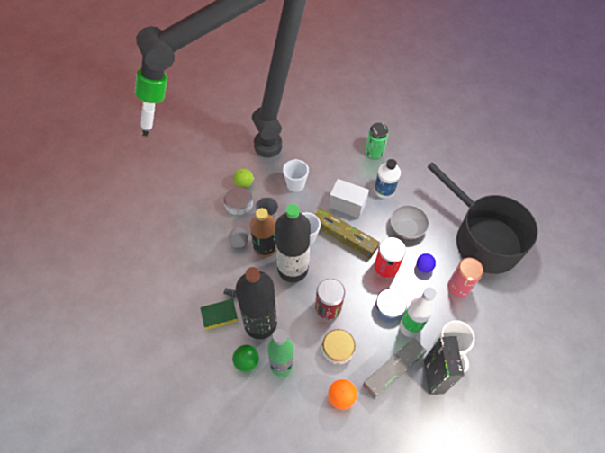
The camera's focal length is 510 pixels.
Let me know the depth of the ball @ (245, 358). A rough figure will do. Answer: ~1.3 metres
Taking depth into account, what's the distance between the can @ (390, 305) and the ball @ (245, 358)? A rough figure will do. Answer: ~0.4 metres
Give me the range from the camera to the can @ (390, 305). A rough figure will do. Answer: ~1.4 metres
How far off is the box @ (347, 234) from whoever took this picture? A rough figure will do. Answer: ~1.5 metres
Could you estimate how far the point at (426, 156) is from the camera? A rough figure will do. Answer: ~1.7 metres
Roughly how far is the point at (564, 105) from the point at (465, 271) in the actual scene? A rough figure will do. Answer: ~0.9 metres
